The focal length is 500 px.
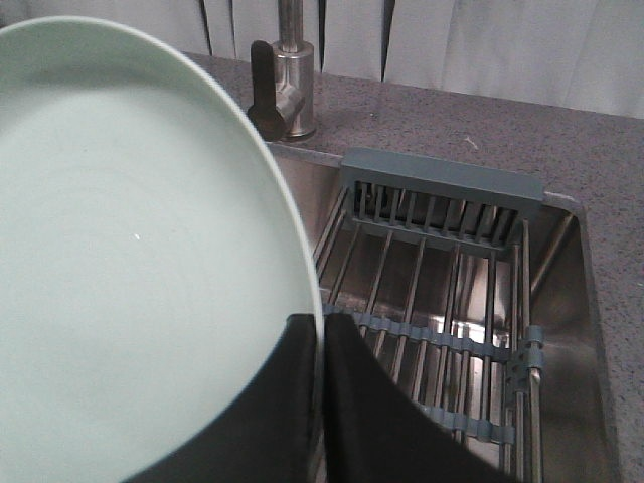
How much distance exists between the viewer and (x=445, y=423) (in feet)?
1.23

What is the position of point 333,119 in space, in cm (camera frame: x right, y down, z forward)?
(1.6, -12.1, 56.9)

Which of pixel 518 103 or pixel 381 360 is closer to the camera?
pixel 381 360

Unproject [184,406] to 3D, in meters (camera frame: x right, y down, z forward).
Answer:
(-0.039, 0.053, 0.145)

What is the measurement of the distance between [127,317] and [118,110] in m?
0.07

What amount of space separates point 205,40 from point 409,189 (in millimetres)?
367

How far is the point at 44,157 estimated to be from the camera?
16.6 cm

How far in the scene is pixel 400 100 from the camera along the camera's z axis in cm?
60.3

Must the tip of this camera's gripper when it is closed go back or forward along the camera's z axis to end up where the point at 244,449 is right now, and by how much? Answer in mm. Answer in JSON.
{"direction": "back", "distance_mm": 56}

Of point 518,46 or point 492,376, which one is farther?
point 518,46

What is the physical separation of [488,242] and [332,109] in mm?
232

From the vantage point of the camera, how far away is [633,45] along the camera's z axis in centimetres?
53.1

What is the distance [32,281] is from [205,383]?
7.0cm

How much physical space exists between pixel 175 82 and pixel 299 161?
384 millimetres

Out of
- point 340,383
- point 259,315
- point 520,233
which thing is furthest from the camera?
point 520,233

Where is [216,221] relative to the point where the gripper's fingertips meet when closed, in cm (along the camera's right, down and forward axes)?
(-3.0, -3.1, 2.6)

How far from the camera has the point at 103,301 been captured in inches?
6.20

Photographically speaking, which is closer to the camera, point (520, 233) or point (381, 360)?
point (381, 360)

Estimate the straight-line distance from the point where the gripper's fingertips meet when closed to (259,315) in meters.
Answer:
0.03

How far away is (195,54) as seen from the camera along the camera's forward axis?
68.4 centimetres

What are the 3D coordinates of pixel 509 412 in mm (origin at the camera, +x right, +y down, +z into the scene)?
(148, 146, 388)

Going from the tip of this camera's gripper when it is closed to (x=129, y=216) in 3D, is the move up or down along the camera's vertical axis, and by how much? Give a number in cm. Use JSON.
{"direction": "up", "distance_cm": 3.3}

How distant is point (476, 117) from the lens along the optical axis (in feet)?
1.89

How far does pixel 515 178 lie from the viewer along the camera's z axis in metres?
0.48

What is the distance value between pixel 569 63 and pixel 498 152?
14.3cm

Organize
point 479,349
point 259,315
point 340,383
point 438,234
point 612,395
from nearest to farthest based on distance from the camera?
point 340,383 < point 259,315 < point 612,395 < point 479,349 < point 438,234

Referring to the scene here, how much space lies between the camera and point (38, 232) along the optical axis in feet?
0.54
